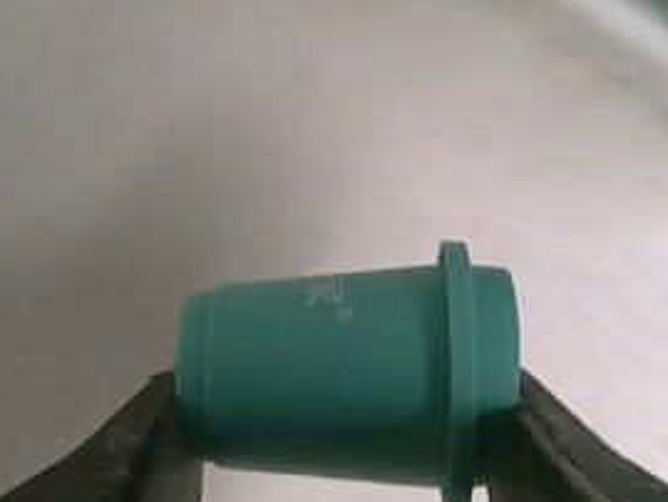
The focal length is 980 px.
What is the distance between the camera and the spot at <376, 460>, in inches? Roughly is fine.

approx. 5 inches

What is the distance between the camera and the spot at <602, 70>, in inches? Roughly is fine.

approx. 9 inches

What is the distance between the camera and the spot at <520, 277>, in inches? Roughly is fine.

approx. 9 inches

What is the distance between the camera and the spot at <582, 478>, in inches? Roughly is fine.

approx. 4 inches

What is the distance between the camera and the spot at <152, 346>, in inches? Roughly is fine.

approx. 9 inches

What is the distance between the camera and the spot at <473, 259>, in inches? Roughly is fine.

approx. 9 inches

